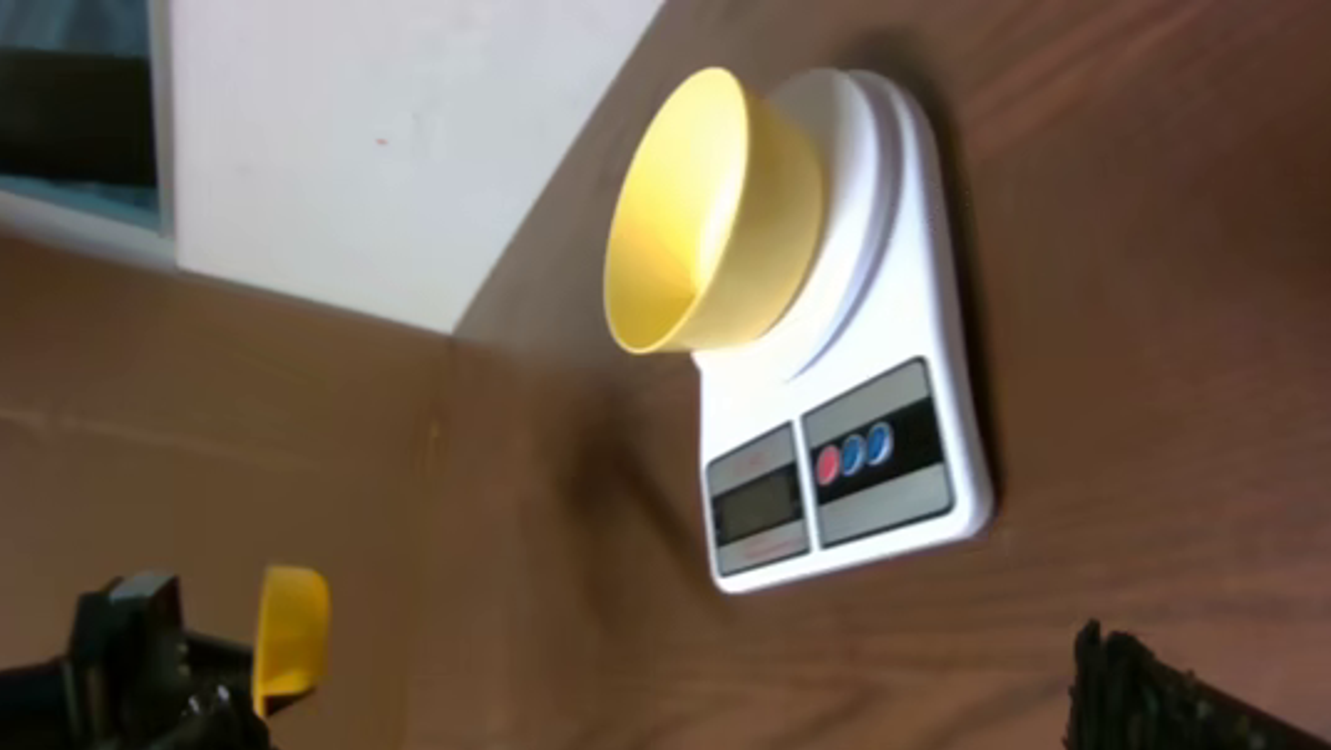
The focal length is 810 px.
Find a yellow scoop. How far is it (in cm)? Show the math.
Position in the image: (753, 209)
Endpoints: (675, 348), (758, 101)
Size in the image = √((758 − 675)² + (348 − 101)²) = 261 px
True size ≈ 9.6 cm
Distance from the camera = focal length × true size / size in the image = 810 × 9.6 / 261 = 29.8 cm
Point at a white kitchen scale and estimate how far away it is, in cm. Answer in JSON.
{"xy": [845, 483], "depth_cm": 30.4}
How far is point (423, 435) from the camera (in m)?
1.080
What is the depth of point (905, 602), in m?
0.288
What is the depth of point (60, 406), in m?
0.906
